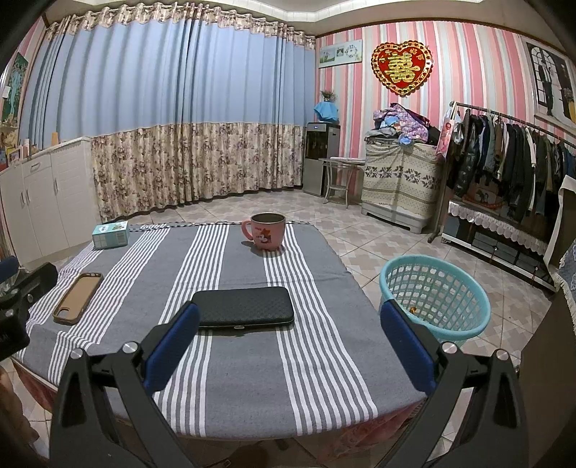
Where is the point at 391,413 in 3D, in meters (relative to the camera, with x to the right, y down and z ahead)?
(0.108, 0.189, 0.161)

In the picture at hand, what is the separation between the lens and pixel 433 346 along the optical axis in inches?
2.52

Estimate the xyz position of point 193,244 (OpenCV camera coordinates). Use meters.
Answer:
(-0.233, 0.020, 0.504)

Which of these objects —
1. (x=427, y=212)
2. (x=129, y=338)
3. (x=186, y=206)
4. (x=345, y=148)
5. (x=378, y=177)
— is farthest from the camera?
(x=345, y=148)

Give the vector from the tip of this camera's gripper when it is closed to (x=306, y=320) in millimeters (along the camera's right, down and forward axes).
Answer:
(23, 84, 173)

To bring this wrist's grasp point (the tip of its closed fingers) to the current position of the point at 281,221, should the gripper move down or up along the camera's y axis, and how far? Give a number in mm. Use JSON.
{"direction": "up", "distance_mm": 67}

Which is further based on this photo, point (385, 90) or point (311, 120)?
point (311, 120)

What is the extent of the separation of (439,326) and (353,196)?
97.01 inches

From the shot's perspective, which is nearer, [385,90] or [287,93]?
[385,90]

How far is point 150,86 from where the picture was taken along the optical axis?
156.7 cm

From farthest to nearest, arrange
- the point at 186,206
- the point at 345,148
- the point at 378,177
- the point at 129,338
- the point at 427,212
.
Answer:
the point at 345,148 > the point at 186,206 > the point at 378,177 > the point at 427,212 > the point at 129,338

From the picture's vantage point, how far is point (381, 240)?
5.729ft

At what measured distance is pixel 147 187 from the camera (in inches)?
79.30

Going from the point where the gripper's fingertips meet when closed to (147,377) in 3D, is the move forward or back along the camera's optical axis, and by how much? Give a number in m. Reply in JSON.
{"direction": "back", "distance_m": 0.075}

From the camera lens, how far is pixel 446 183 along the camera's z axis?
1.736 metres

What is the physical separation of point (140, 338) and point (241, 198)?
2.581 meters

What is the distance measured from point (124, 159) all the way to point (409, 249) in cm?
282.7

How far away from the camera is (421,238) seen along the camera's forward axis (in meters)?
1.823

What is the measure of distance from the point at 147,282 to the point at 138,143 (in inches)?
85.86

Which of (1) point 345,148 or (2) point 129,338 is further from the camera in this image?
(1) point 345,148

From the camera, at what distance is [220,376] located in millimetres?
206

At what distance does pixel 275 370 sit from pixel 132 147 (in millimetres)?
2458

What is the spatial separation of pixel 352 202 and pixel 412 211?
0.918 meters

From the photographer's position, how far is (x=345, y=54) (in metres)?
2.262

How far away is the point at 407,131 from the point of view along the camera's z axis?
5.635 ft

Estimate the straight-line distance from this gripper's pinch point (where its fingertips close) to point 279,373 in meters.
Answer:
0.150

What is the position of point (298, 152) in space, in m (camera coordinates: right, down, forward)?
(0.130, -1.209, 3.053)
